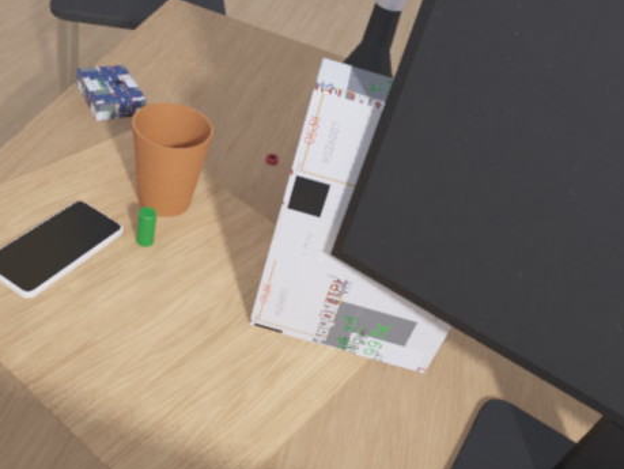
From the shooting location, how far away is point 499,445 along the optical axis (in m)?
0.68

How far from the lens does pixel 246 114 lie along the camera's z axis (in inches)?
40.18

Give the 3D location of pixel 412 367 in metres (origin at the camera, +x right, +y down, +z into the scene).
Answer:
(0.106, 0.141, 0.731)

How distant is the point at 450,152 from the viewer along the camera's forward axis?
51.6 cm

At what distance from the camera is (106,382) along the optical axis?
633 mm

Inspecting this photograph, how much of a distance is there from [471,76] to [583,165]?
9.6 cm

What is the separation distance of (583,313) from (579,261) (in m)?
0.04

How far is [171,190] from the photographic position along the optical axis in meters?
0.78

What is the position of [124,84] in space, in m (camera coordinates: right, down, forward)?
(-0.257, -0.205, 0.952)

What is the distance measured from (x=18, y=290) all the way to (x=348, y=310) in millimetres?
329

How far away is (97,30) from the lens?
100.35 inches

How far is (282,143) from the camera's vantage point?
98.8 centimetres

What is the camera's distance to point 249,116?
1.02 m
